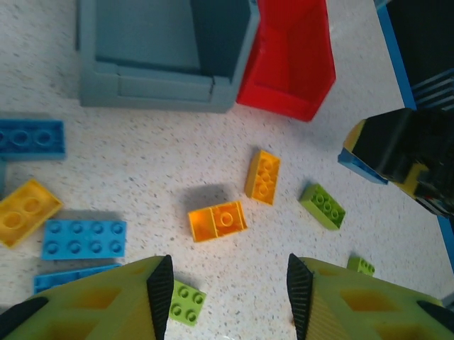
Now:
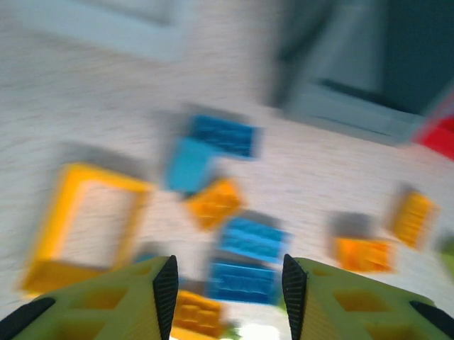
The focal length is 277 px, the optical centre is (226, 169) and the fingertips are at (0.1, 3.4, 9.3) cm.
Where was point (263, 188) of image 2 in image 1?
[88, 183]
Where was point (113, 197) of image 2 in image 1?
out of view
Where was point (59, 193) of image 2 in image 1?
out of view
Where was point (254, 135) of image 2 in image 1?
[64, 131]
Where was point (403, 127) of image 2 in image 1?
[225, 91]
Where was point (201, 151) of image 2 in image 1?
out of view
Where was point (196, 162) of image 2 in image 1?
out of view
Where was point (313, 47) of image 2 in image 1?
[80, 25]
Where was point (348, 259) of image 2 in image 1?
[198, 230]
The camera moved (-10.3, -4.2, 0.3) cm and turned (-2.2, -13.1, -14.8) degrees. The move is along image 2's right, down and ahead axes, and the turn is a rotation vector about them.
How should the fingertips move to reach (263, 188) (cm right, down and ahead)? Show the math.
Match in image 1: (88, 183)
Lens distortion: small
Corrected for the turn = (88, 183) rotated by (2.2, 13.1, 14.8) degrees = (162, 147)
Disparity in x = 162 − 263 = -101 px
Pixels from centre = 162 − 226 = -64 px
Depth = (focal length × move right − pixels from centre × move ahead) ÷ disparity = (277 × (-10.3) − (-64) × 0.3) ÷ (-101) = (-2853.1 − (-19.2)) ÷ (-101) = -2833.9 ÷ (-101) = 28.1 cm
Right of the camera = (x − centre x) × depth ÷ focal length = (263 − 226) × 28.1 ÷ 277 = 3.8 cm
Down from the camera = (y − centre y) × depth ÷ focal length = (188 − 169) × 28.1 ÷ 277 = 1.9 cm
Offset = (right, down, depth) − fingertips = (3.8, 1.9, 28.1) − (0.1, 3.4, 9.3) = (3.7, -1.5, 18.8) cm
Is that point where the fingertips would close? no
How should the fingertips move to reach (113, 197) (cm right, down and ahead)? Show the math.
Match in image 1: out of view, so can't triangulate
Depth by eye ≈ 23.9 cm
Right of the camera = (x − centre x) × depth ÷ focal length = (113 − 226) × 23.9 ÷ 277 = -9.7 cm
Down from the camera = (y − centre y) × depth ÷ focal length = (197 − 169) × 23.9 ÷ 277 = 2.4 cm
Offset = (right, down, depth) − fingertips = (-9.7, 2.4, 23.9) − (0.1, 3.4, 9.3) = (-9.8, -1.0, 14.6) cm
Is that point where the fingertips would close? no
